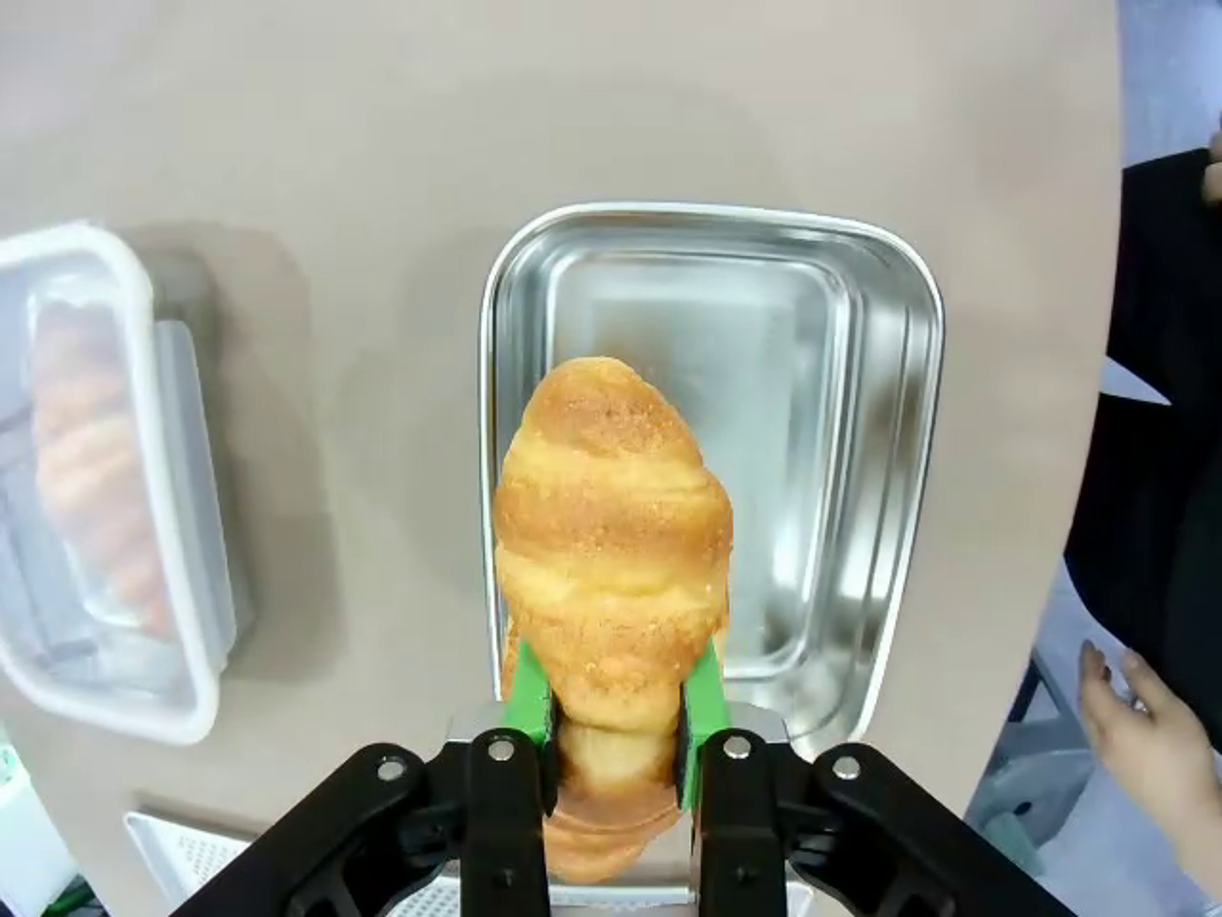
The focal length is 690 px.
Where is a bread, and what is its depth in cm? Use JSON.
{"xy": [613, 520], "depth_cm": 11.3}
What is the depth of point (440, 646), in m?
0.27
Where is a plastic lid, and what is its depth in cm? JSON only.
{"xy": [104, 644], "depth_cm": 24.9}
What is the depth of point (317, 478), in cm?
24.9
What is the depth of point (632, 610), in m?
0.11
